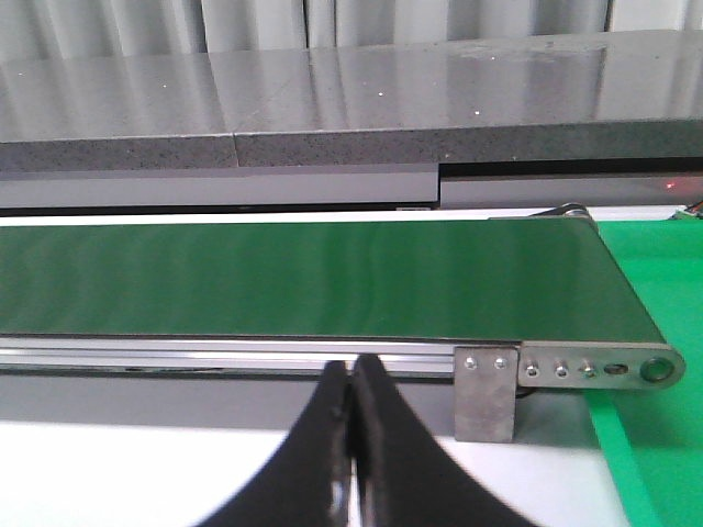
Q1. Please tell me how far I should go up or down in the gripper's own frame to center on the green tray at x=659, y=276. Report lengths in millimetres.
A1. down 111 millimeters

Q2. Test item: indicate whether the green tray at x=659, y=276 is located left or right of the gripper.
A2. right

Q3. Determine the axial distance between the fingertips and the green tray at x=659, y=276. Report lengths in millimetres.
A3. 328 millimeters

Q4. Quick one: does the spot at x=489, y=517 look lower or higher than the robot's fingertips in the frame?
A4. lower

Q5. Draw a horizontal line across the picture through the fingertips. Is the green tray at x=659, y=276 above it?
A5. yes

